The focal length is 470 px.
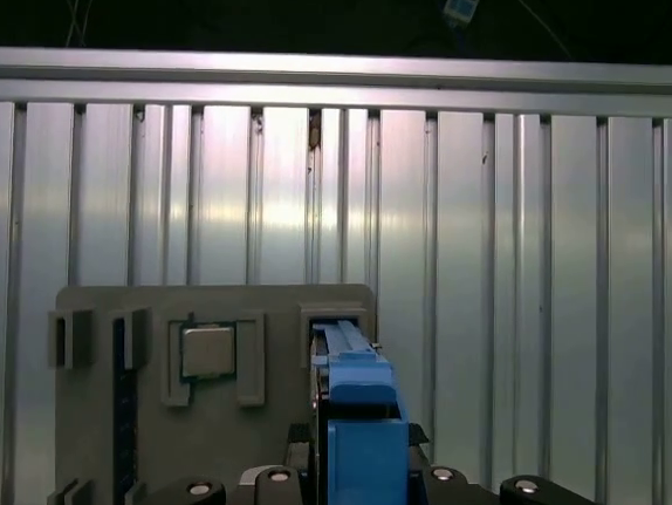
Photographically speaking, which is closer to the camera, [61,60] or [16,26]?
[61,60]

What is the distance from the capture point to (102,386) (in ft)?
0.960

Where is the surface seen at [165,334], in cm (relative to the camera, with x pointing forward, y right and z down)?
(28.8, -10.7, 5.2)

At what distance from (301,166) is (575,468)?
0.278 m

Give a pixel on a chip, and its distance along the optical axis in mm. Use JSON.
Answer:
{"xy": [210, 353], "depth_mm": 290}

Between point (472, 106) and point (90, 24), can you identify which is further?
point (90, 24)

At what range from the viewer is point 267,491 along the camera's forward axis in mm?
103

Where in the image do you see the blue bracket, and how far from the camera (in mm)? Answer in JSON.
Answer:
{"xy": [363, 428], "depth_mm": 119}

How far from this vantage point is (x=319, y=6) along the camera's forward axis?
1172 mm

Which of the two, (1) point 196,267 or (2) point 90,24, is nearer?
(1) point 196,267

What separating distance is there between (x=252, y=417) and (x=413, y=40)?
1.122 meters

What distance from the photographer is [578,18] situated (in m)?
1.220

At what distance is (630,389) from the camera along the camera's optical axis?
32.1 centimetres

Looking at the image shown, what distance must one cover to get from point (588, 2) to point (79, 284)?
1.403m

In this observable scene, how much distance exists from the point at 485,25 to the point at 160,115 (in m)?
1.126

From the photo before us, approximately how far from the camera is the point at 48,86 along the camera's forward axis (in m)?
0.311

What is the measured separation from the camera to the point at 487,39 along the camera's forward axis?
3.932 feet

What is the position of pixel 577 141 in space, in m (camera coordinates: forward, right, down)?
(0.329, 0.168, -0.077)

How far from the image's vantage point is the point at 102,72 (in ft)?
1.029
